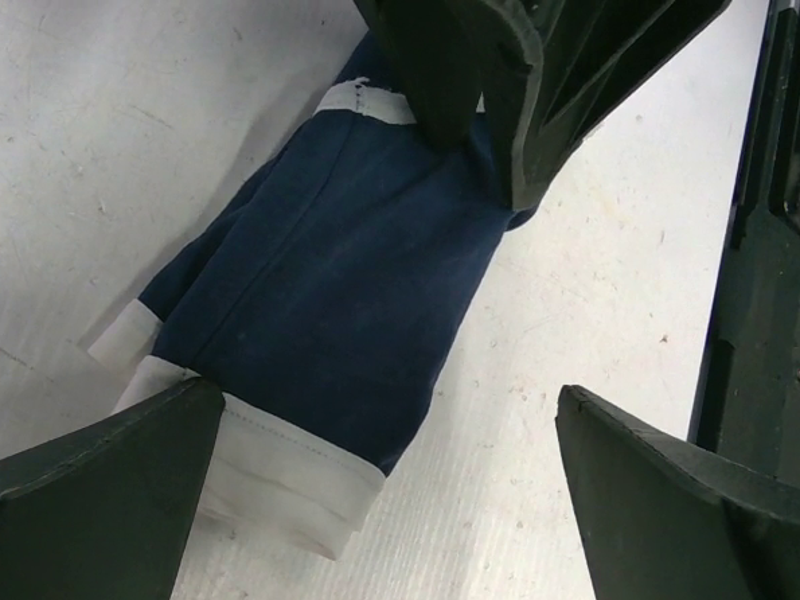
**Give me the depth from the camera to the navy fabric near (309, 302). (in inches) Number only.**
6.4

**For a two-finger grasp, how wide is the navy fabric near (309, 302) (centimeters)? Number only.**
7.7

